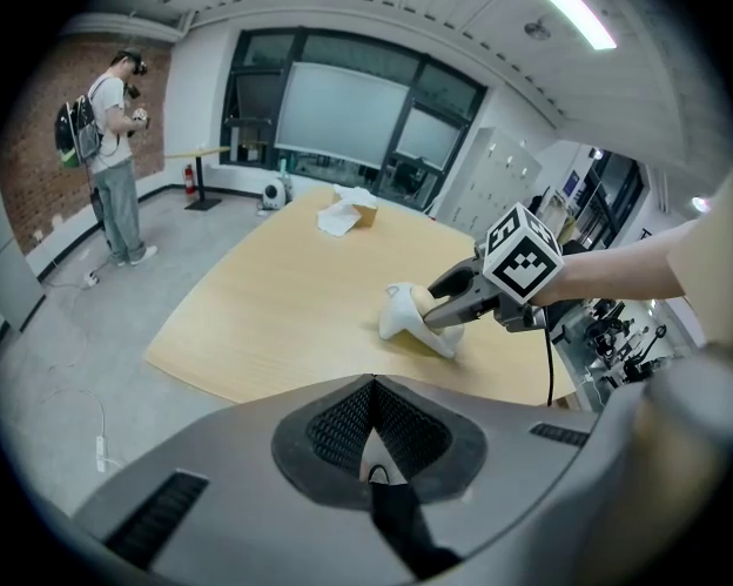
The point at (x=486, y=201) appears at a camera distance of 68.5 inches.
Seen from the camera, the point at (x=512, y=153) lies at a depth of 51.2 inches.
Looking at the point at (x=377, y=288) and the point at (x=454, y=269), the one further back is the point at (x=377, y=288).
